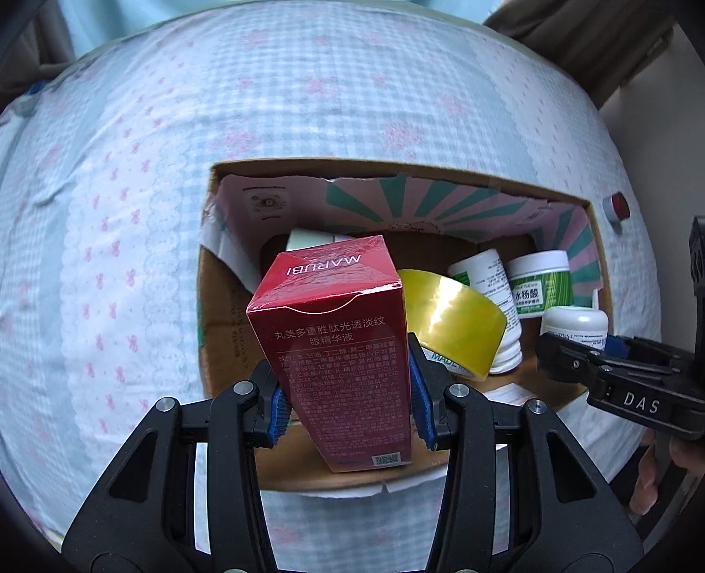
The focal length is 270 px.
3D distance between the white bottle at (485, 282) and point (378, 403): 6 in
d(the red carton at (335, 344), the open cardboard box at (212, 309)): 3 in
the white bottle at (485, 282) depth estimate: 8 in
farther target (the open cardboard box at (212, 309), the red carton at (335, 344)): the open cardboard box
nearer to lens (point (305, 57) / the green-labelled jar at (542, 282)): the green-labelled jar at (542, 282)
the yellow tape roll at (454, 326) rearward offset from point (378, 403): 2 in
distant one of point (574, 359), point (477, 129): point (477, 129)
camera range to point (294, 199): 6 in
